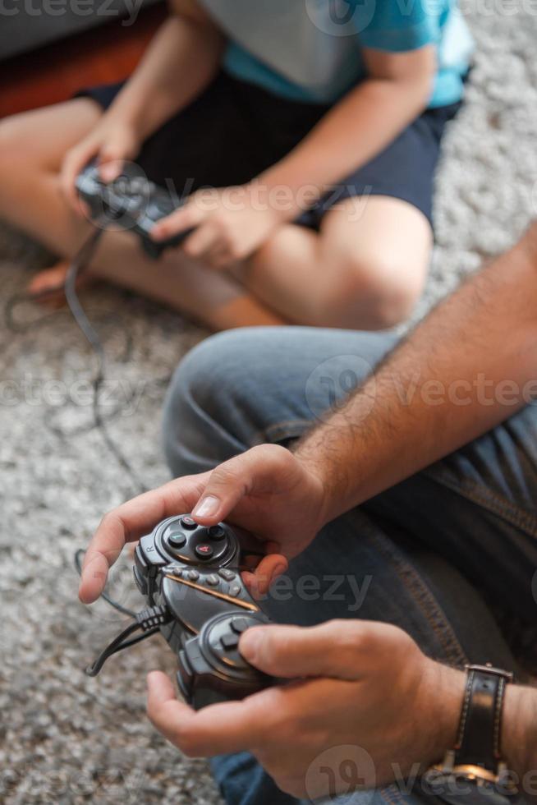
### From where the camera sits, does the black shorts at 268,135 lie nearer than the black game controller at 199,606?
Nope

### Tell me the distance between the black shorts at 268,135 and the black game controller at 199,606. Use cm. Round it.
Approx. 64cm

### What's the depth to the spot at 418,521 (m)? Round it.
Approx. 0.97m

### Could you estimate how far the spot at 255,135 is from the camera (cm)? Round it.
Approx. 131cm

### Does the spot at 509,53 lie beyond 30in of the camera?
Yep

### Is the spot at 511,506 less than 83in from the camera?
Yep

